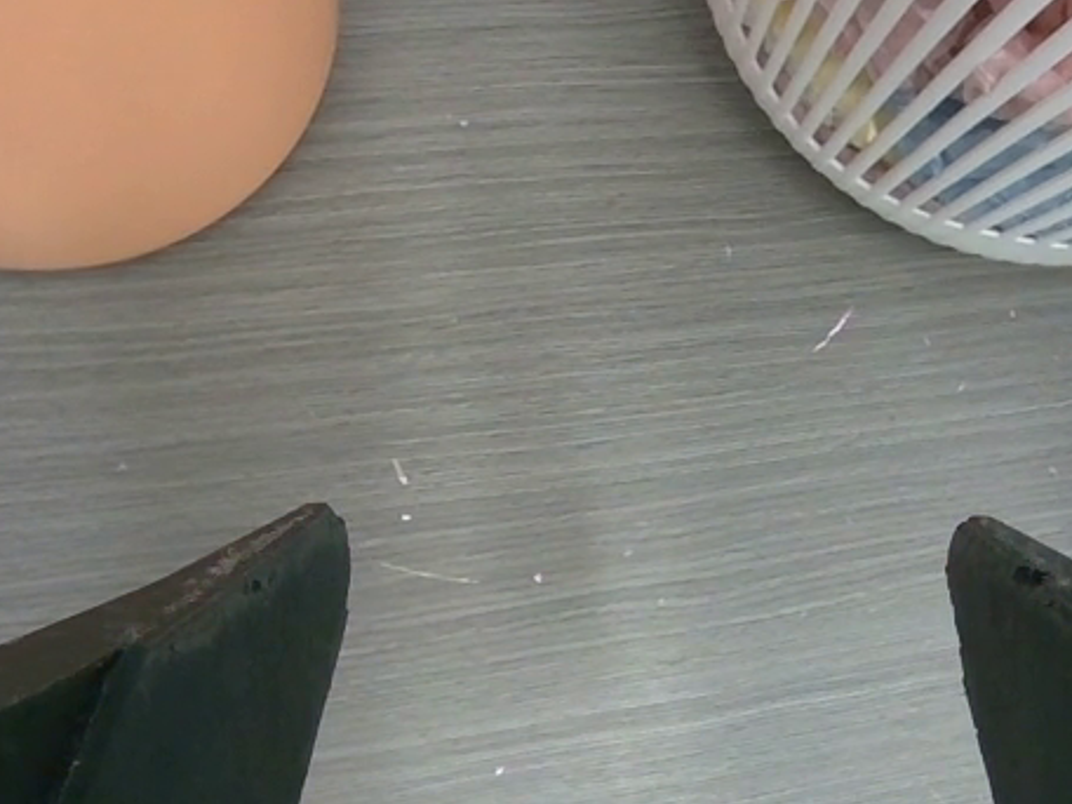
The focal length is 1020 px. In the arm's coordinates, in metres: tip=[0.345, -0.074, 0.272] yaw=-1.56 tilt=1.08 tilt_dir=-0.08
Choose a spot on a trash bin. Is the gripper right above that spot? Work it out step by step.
Trash bin: pixel (1, 24)
Going straight down, the gripper lands at: (544, 580)
Error right in the picture: about -0.125 m
Error up in the picture: about 0.104 m
Picture right, in the arm's axes = (cos(yaw), sin(yaw)) = (cos(-1.56), sin(-1.56)) = (0.011, -1.000)
Picture up, in the arm's axes = (-sin(yaw), cos(yaw)) = (1.000, 0.011)
Move = error right * picture right + error up * picture up = -0.125 * (0.011, -1.000) + 0.104 * (1.000, 0.011) = (0.103, 0.126) m
New position = tip + move = (0.345, -0.074) + (0.103, 0.126) = (0.448, 0.052) m
Distance to move = sqrt(0.103^2 + 0.126^2) = 0.163 m
Lined up (within 0.02 m)? 0.163 >= 0.02, so no
